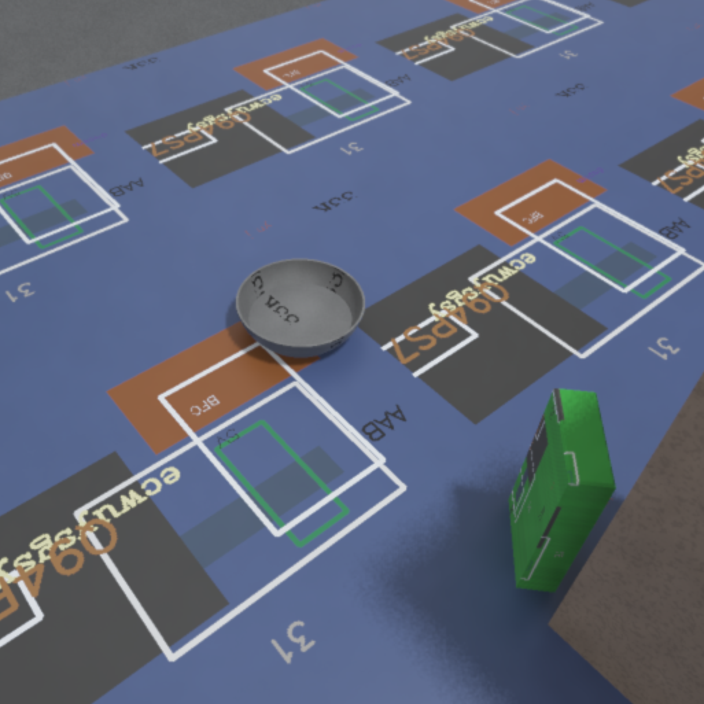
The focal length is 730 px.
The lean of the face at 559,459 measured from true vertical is 2 degrees.
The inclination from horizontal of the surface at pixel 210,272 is 0 degrees.
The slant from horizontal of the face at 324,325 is 0 degrees.
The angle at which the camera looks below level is 47 degrees.
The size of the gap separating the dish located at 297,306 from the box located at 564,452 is 9.4 cm.
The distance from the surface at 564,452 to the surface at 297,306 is 16.2 cm.
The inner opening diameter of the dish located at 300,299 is 5.7 cm.
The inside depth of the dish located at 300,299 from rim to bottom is 1.1 cm.
